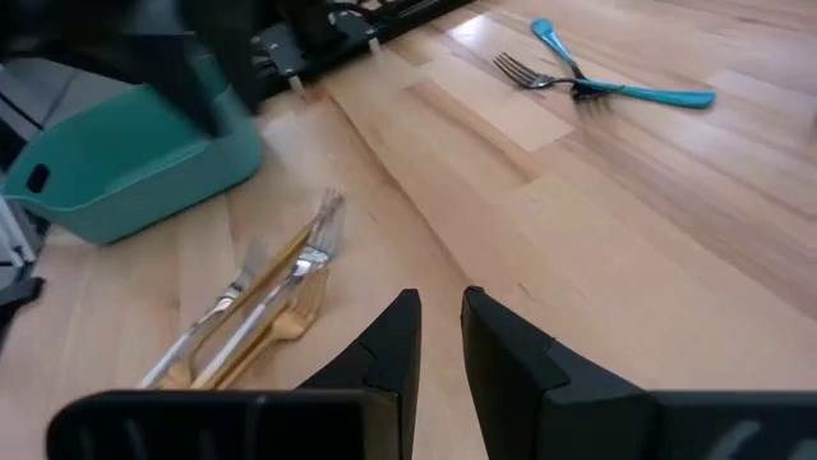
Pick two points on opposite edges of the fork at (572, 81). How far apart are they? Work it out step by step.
Actual size: about 17.5 cm
Edge pixels: (498, 67), (707, 107)
Size in the image = sqrt((707 - 498)^2 + (107 - 67)^2) = 213 px
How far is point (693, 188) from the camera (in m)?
0.244
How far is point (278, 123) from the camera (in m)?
0.453
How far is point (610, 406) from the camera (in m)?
0.044
